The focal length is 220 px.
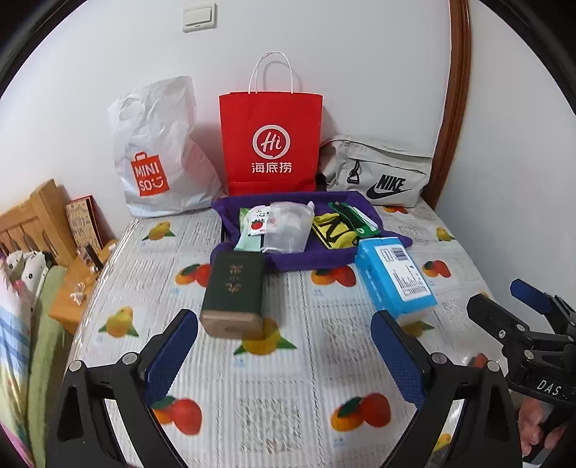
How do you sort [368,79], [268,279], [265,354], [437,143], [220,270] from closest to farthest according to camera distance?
1. [265,354]
2. [220,270]
3. [268,279]
4. [368,79]
5. [437,143]

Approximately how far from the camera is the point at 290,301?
0.349m

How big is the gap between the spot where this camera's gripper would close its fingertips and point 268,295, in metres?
0.230

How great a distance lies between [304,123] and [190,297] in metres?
0.425

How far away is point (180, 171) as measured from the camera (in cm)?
40.3

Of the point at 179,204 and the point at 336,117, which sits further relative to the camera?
the point at 336,117

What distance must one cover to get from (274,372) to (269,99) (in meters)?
0.502

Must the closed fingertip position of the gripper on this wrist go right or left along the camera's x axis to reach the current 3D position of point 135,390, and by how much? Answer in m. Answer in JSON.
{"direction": "left", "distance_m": 0.048}

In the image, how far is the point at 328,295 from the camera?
14.14 inches

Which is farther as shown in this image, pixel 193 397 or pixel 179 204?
pixel 179 204

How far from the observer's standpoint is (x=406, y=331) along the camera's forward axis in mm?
306

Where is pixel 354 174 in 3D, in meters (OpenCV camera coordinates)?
(0.181, -0.194, 0.527)

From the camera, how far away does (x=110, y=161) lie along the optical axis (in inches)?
19.94

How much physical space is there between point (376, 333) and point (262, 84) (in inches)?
23.72

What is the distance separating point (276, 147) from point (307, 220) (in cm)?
19.8

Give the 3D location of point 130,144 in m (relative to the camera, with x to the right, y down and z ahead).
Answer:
(-0.319, -0.219, 0.338)

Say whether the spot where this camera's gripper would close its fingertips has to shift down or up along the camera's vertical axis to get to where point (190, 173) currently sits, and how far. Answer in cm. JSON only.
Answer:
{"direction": "up", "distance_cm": 20.0}

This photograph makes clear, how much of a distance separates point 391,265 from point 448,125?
24.57 inches

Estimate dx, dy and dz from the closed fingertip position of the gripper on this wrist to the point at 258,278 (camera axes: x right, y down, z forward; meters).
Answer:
(-0.035, 0.004, 0.171)

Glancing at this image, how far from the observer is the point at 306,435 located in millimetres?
198

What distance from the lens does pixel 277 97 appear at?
0.391 meters

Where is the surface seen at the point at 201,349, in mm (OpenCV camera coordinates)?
(-117, 141, 276)

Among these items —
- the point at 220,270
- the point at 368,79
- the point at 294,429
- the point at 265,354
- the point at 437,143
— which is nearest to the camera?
the point at 294,429

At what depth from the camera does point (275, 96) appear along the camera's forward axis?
390 millimetres

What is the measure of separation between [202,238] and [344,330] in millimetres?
330

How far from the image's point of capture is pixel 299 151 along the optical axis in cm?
48.1

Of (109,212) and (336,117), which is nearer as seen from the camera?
(336,117)
